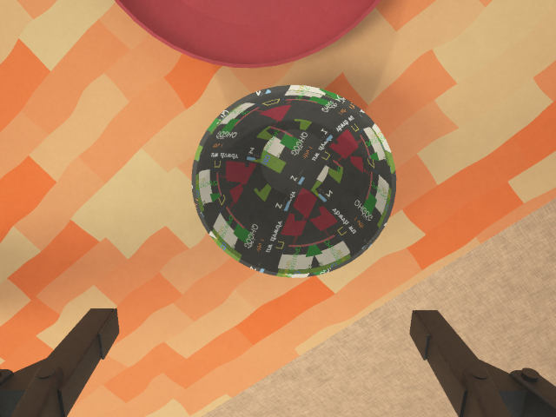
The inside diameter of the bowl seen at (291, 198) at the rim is 127 mm.
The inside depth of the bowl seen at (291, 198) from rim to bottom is 60 mm.
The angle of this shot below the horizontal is 66 degrees.
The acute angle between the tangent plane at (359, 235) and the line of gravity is 20 degrees.
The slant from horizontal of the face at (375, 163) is 63 degrees.
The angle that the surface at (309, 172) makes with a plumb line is 90 degrees.
